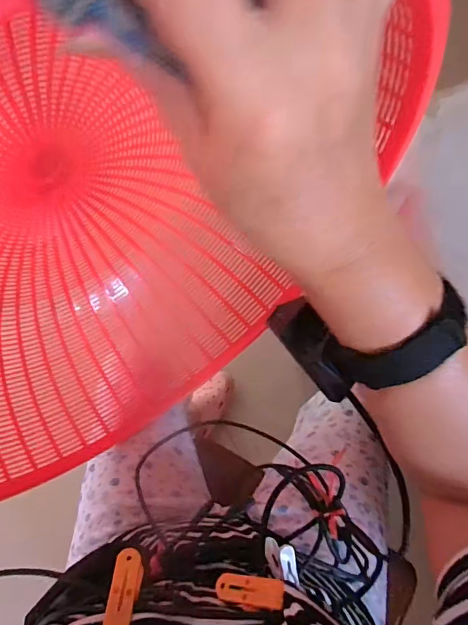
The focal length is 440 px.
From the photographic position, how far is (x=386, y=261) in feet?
0.69

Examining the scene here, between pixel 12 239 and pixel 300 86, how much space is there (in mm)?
446

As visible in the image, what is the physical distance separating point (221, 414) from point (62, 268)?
2.185ft

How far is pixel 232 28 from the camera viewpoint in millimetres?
127

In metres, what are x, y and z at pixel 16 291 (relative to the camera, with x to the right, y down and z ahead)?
(-0.267, -0.025, 0.524)

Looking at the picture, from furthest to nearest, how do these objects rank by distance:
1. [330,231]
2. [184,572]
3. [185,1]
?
[184,572] → [330,231] → [185,1]

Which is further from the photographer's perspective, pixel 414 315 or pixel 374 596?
pixel 374 596

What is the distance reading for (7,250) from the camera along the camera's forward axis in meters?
0.49

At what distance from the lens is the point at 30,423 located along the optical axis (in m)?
0.53

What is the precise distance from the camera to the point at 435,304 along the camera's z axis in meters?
0.23

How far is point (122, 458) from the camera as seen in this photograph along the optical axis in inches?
23.40

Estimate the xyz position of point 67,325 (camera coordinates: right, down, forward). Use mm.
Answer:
(-230, 19, 594)

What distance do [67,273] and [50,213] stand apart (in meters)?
0.09

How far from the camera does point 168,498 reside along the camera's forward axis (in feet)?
1.85

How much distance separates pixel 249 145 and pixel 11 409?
1.623ft

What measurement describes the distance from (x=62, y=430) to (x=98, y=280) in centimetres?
20.8

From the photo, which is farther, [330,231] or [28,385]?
[28,385]

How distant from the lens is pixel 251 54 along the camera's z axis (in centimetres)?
12.9

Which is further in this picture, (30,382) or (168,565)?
(30,382)

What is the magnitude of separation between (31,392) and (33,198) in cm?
24.1

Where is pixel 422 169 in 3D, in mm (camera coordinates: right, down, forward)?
(206, -156, 530)

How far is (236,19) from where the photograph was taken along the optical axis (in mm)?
126

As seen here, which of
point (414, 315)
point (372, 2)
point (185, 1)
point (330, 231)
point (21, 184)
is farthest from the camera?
point (21, 184)
